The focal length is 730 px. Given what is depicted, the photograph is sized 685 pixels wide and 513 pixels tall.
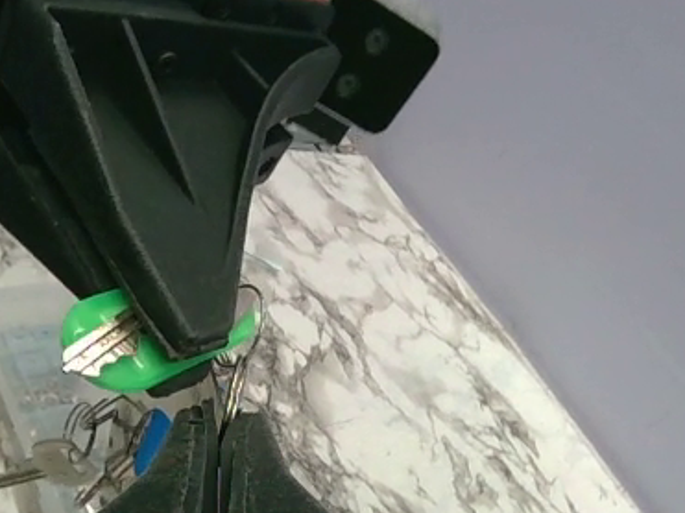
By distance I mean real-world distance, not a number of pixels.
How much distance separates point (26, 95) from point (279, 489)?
107mm

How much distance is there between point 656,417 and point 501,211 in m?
0.26

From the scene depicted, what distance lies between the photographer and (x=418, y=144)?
897 millimetres

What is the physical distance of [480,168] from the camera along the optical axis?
826 millimetres

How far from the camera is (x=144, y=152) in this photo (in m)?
0.16

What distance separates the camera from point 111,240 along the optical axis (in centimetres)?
14.2

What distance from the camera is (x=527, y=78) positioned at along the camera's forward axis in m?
0.78

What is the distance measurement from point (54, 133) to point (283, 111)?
0.264 feet

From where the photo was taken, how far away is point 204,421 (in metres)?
0.13

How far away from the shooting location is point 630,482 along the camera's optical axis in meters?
0.68

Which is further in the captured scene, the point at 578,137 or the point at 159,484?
the point at 578,137

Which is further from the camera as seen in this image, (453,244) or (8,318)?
(453,244)

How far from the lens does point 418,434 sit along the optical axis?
0.60 m

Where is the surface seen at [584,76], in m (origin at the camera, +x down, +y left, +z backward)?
(-0.167, -0.225, -0.730)

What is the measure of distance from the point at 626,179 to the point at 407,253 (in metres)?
0.23

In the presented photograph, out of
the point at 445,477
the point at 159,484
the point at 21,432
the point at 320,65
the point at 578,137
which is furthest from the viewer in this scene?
the point at 578,137

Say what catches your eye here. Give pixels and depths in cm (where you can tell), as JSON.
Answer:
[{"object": "blue-headed key", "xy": [150, 441]}, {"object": "green-headed key", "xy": [117, 349], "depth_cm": 13.2}]

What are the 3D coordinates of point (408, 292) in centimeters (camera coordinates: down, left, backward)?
(3.8, -6.7, -75.5)
